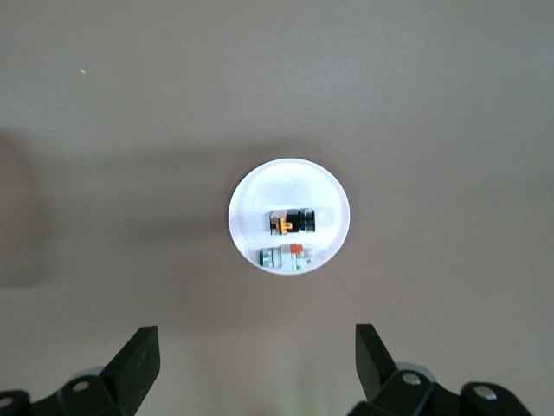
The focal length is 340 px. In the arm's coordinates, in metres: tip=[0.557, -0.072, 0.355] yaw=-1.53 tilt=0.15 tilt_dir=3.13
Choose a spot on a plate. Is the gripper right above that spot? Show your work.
Plate: pixel (283, 184)
Where the gripper would land: (270, 185)
Error right in the picture ≈ 0.019 m
Error up in the picture ≈ 0.001 m
Picture right, in the arm's axes = (cos(yaw), sin(yaw)) = (cos(-1.53), sin(-1.53)) = (0.041, -0.999)
Picture up, in the arm's axes = (-sin(yaw), cos(yaw)) = (0.999, 0.041)
Move = error right * picture right + error up * picture up = 0.019 * (0.041, -0.999) + 0.001 * (0.999, 0.041) = (0.002, -0.019) m
Goal = tip + move = (0.557, -0.072) + (0.002, -0.019) = (0.559, -0.091) m
Distance to move = sqrt(0.002^2 + (-0.019)^2) = 0.019 m
Lined up (within 0.02 m)? 0.019 < 0.02, so yes
